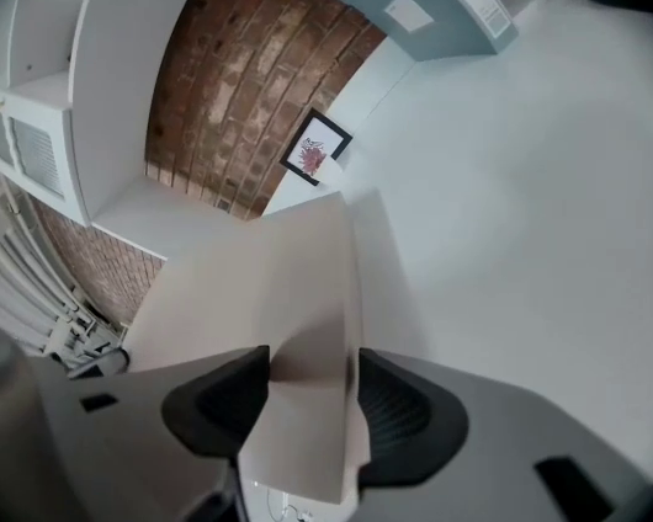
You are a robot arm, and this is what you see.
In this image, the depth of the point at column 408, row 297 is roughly 15.1 cm.
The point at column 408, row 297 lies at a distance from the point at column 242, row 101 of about 57.3 cm.
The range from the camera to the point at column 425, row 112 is 19.9 cm.
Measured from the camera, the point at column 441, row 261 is 13.6 cm away.
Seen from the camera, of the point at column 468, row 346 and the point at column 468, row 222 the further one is the point at column 468, row 222.
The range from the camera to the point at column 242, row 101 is 36.6 cm.
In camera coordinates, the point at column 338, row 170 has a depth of 33.7 cm.
